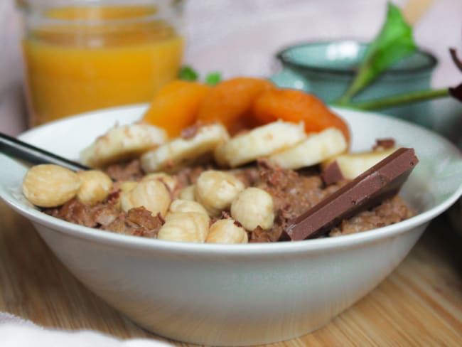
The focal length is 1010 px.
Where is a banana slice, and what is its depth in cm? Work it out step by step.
Location: (259, 143)
Opposite edges: (215, 158), (303, 128)
Apparent size = sqrt((303 - 215)^2 + (158 - 128)^2) = 93 px
Actual size: about 3.3 cm
Distance = focal length * actual size / apparent size = 1010 * 3.3 / 93 = 35.8 cm
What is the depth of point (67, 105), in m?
0.505
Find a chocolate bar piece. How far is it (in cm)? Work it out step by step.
Location: (355, 196)
Opposite edges: (279, 239), (416, 156)
Apparent size = sqrt((416 - 279)^2 + (239 - 156)^2) = 160 px
Actual size: about 5.1 cm
Distance = focal length * actual size / apparent size = 1010 * 5.1 / 160 = 32.2 cm
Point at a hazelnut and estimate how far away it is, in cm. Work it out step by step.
Location: (50, 185)
Opposite edges: (22, 186), (81, 183)
Apparent size = sqrt((81 - 22)^2 + (186 - 183)^2) = 59 px
Actual size: about 2.0 cm
Distance = focal length * actual size / apparent size = 1010 * 2.0 / 59 = 34.2 cm
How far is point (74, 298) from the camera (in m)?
0.365
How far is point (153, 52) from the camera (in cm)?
50.5
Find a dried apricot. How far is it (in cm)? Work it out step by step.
Location: (297, 110)
Opposite edges: (255, 100), (347, 126)
Apparent size = sqrt((347 - 255)^2 + (126 - 100)^2) = 96 px
Actual size: about 3.5 cm
Distance = focal length * actual size / apparent size = 1010 * 3.5 / 96 = 36.8 cm
